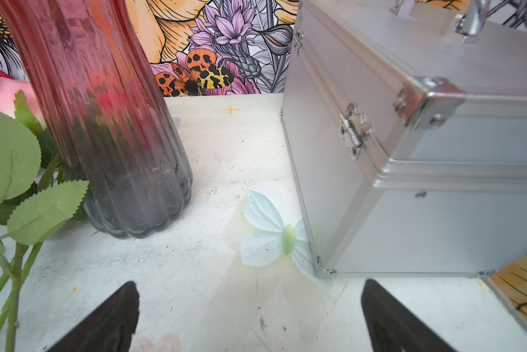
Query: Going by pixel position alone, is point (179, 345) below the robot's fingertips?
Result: Yes.
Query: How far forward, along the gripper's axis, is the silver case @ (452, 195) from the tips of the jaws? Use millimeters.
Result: Looks like 42mm.
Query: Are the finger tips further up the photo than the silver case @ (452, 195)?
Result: No.
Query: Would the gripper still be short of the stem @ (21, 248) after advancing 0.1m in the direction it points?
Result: No.
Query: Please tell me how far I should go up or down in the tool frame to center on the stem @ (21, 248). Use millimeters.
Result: Shift 43mm down.
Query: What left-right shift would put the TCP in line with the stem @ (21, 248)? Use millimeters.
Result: For the stem @ (21, 248): 176mm left.
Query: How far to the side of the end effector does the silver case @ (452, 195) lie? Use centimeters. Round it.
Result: Estimate: 11cm right.
